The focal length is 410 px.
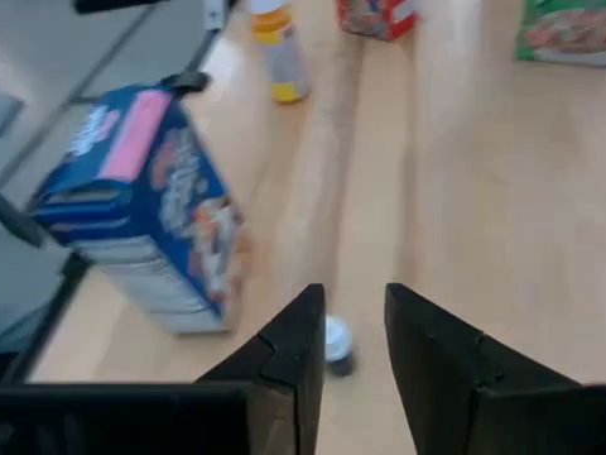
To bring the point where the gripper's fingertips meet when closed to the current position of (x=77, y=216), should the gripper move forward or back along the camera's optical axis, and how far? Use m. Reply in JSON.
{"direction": "forward", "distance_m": 0.049}

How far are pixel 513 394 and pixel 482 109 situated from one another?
0.311 metres

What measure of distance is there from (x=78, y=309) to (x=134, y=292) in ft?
0.359

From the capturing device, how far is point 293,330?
7.6 cm

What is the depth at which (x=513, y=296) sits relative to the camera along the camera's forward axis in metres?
0.220

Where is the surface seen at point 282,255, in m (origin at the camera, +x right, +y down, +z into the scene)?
(-0.014, 0.019, 0.273)

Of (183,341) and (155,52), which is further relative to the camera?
(155,52)

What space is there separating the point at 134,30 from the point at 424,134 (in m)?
2.983

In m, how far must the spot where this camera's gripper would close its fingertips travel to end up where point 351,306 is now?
0.134

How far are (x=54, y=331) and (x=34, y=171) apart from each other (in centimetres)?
201.9

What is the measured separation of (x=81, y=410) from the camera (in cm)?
3.5

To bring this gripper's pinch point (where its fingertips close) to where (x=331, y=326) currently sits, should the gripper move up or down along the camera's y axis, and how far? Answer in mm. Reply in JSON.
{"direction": "down", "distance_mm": 27}

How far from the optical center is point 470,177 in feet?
0.908

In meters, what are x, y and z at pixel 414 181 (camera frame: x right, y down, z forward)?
(0.079, -0.032, 0.286)

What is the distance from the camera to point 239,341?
9.47 inches

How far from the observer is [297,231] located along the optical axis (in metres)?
0.282

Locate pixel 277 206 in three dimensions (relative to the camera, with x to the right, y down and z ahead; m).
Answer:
(-0.019, -0.015, 0.301)

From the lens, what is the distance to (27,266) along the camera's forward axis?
638 mm

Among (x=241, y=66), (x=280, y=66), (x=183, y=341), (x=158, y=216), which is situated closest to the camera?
(x=158, y=216)

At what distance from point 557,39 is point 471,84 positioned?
70 millimetres

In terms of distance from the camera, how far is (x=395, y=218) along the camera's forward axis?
271 millimetres

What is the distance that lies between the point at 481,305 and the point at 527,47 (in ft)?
0.784

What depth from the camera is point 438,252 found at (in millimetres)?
247

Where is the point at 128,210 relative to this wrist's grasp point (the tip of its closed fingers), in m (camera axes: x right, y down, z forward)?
(-0.080, -0.026, 0.047)

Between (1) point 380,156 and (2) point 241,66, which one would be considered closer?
(1) point 380,156

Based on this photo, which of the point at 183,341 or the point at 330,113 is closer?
the point at 183,341

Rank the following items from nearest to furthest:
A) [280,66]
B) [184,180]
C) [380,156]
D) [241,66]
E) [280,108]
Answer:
[184,180] → [380,156] → [280,66] → [280,108] → [241,66]
